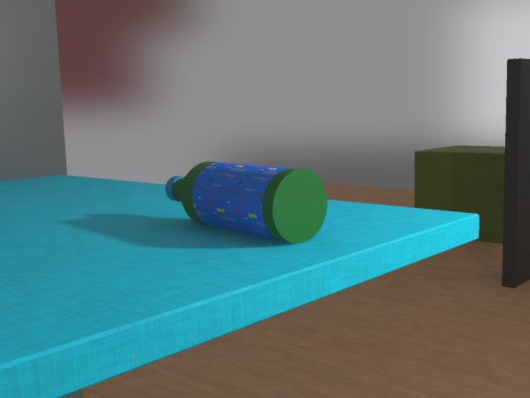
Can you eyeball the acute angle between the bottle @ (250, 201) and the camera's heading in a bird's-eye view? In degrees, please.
40
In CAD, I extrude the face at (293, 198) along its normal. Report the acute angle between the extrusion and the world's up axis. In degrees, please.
90
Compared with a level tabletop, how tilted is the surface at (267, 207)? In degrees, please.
87
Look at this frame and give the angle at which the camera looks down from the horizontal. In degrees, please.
8
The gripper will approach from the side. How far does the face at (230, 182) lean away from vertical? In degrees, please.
36
